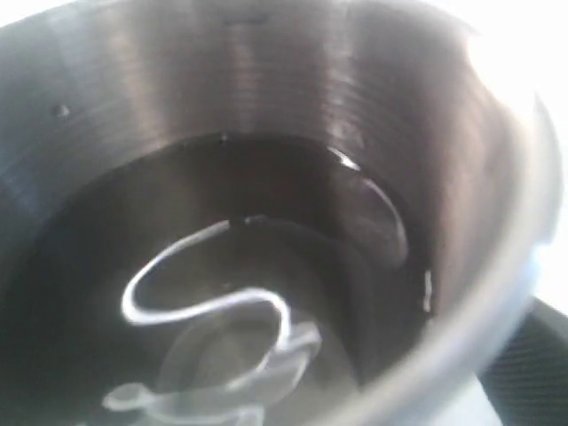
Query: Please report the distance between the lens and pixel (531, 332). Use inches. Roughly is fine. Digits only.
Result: 4
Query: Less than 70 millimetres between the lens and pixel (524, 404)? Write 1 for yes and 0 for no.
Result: 0
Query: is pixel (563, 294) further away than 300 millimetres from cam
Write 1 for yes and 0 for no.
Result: 0
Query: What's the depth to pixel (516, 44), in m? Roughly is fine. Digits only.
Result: 0.31
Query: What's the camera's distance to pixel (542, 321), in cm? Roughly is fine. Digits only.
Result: 9
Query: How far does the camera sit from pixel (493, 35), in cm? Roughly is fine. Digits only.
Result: 32
